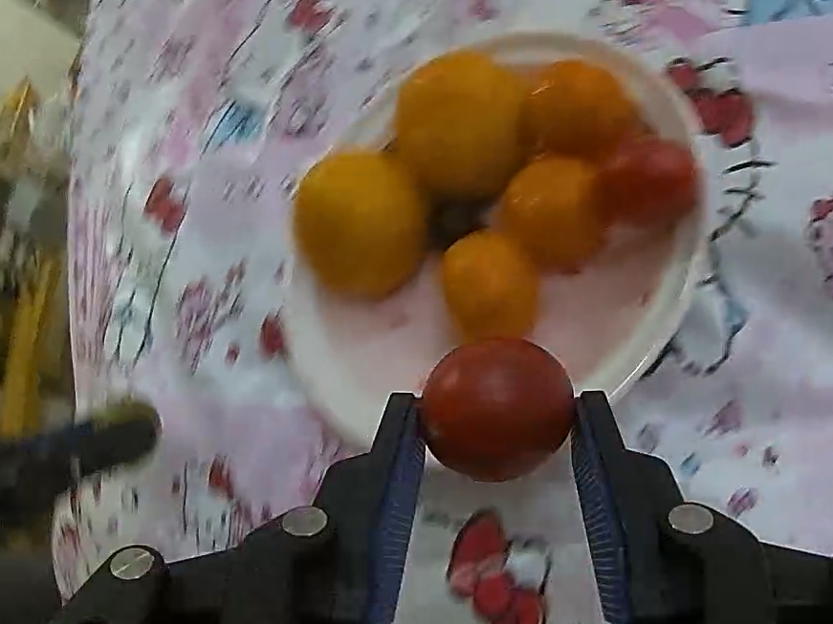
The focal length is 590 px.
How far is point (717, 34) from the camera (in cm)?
22.8
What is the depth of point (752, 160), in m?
0.207
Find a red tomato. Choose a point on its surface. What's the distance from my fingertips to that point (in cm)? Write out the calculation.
Where the fingertips would meet: at (502, 425), depth ≈ 12.9 cm
Red tomato: at (497, 406), depth ≈ 11.0 cm
Forward = object depth - fingertip depth = 11.0 - 12.9 = -1.9 cm
Right of the fingertips ≈ -0.1 cm
Down from the fingertips ≈ -0.9 cm
Total distance = sqrt(forward^2 + right^2 + down^2) = sqrt((-1.9)^2 + (-0.1)^2 + (-0.9)^2) = 2.1 cm
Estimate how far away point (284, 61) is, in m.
0.349
